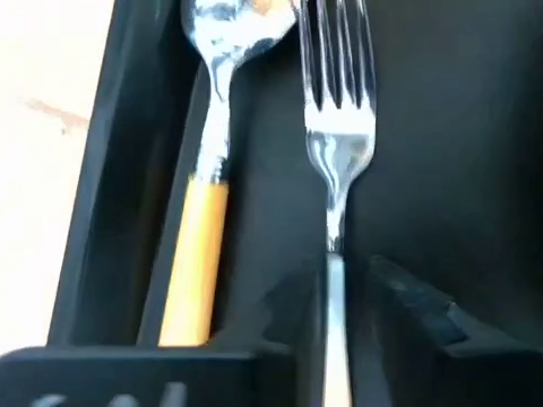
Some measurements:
- Give the lateral move that would center the gripper on the spoon at (210, 148). Answer in cm. Positive means right.
= -4.4
- Give the lateral move that would center the gripper on the fork at (336, 126). Answer in cm. Count right as positive.
= -0.3
- How far should the end effector advance along its axis to be level with the spoon at (210, 148), in cm?
= 2.4
- If we only count the gripper's forward direction, how far is the fork at (336, 126) from the fingertips, in cm?
= 1.9
- Looking through the wrist camera, do I go up or down to face the spoon at (210, 148) head-on?
= up
